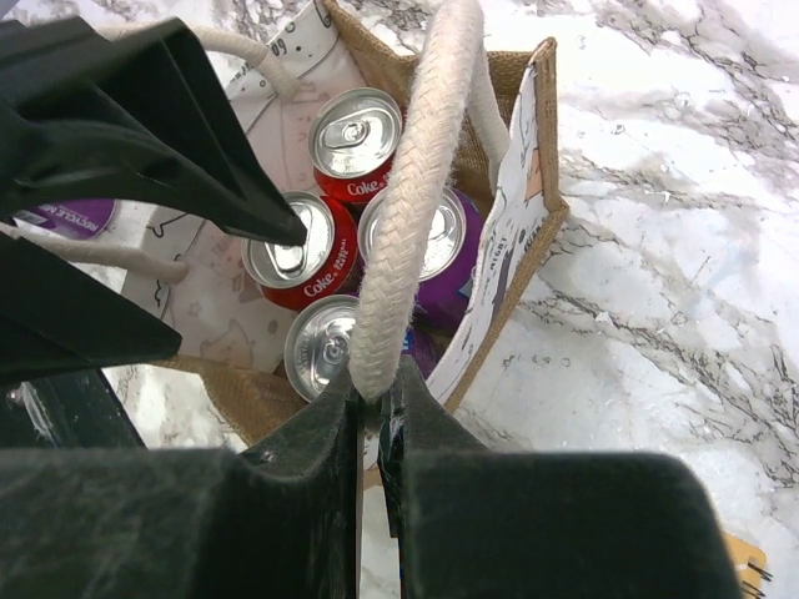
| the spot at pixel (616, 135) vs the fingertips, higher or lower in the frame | higher |
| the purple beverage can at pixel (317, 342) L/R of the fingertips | left |
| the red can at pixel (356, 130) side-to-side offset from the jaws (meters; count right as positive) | -0.015 |
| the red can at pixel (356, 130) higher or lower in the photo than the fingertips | higher |
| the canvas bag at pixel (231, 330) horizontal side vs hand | left |
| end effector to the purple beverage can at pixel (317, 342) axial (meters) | 0.055 |
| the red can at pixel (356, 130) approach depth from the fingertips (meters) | 0.154 |
